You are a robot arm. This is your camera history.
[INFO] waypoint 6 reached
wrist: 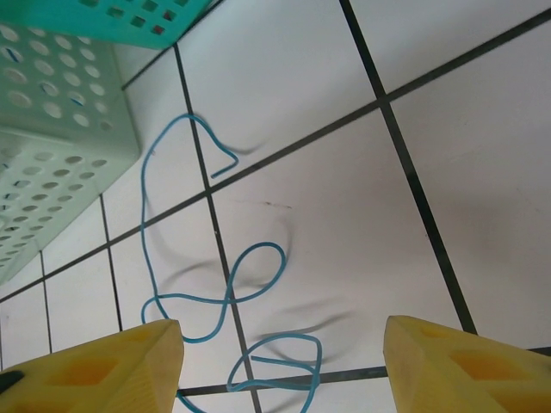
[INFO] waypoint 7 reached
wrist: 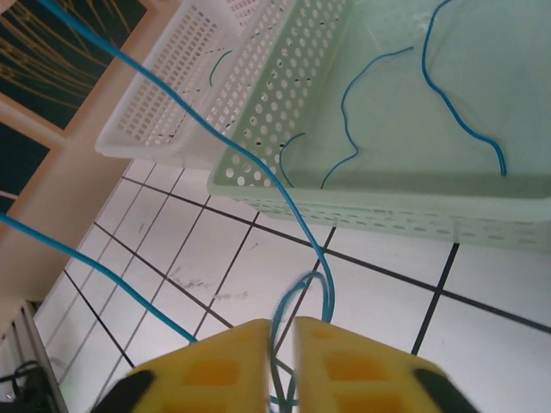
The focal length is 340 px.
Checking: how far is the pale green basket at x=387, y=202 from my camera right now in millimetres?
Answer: ~185 millimetres
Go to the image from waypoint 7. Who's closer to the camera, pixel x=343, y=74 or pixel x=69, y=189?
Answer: pixel x=343, y=74
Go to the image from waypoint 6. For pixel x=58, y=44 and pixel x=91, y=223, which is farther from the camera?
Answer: pixel x=91, y=223
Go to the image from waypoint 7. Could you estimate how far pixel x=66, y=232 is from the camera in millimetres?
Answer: ~680 millimetres
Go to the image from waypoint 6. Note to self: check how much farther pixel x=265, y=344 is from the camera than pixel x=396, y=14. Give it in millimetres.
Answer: ~25 millimetres
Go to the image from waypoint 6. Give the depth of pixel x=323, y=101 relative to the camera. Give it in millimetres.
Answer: ~150 millimetres
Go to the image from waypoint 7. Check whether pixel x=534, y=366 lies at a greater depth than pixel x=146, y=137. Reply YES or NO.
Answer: NO
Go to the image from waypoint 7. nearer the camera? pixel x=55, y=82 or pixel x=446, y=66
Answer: pixel x=446, y=66
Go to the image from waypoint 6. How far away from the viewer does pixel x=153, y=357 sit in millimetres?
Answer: ~75 millimetres
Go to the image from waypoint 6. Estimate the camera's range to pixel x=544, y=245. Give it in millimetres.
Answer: ~105 millimetres
